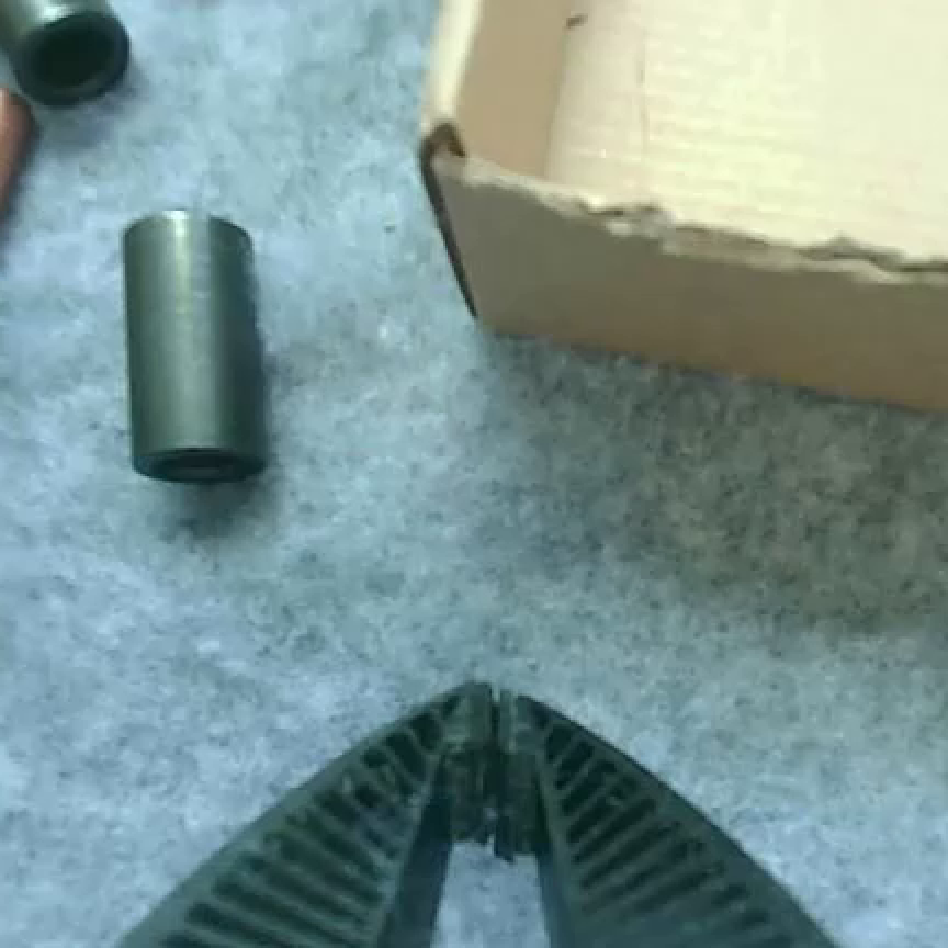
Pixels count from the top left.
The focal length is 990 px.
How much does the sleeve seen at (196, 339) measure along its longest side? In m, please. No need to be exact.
About 0.04 meters
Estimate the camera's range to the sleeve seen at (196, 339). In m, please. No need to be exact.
About 0.13 meters
